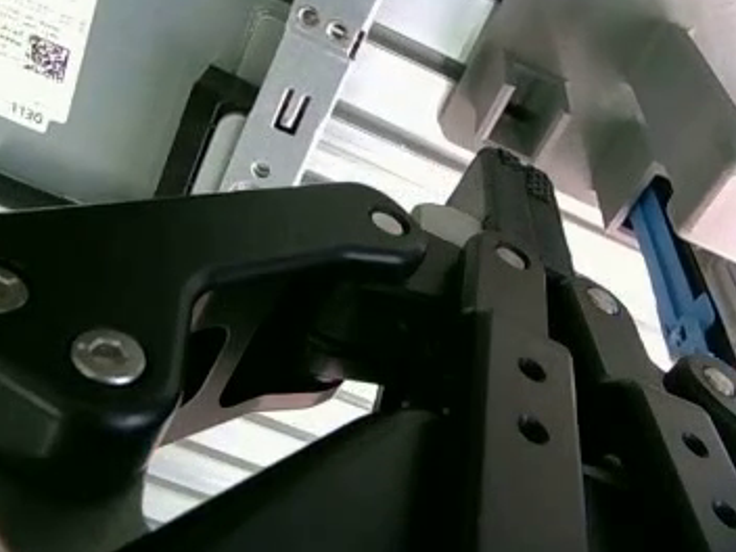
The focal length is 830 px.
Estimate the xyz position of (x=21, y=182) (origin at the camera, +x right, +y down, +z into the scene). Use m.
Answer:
(-0.092, -0.025, 0.230)

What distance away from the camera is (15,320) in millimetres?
77

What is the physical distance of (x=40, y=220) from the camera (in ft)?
0.291

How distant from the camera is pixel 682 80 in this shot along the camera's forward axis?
29.3 cm

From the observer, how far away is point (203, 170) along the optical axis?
0.683 ft

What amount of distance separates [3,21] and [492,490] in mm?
184

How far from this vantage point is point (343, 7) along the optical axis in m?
0.178

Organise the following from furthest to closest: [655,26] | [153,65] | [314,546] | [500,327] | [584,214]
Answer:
[584,214], [655,26], [153,65], [500,327], [314,546]

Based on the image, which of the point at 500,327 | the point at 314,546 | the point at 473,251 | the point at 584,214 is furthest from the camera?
the point at 584,214

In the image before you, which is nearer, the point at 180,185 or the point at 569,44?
the point at 180,185

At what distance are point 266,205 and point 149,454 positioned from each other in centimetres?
4.0

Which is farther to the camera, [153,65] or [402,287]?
[153,65]

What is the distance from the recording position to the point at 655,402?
0.320 feet

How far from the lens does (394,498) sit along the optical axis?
7.9 cm

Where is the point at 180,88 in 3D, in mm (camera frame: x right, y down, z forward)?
(-46, -47, 210)

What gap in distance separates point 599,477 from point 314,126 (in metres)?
0.124

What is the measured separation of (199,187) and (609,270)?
0.258 meters

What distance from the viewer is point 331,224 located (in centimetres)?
11.0

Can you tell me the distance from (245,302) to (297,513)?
3.2 cm

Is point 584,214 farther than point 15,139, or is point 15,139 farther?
point 584,214

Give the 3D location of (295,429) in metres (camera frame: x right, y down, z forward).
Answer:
(-0.041, 0.089, 0.487)

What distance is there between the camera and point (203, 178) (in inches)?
8.25
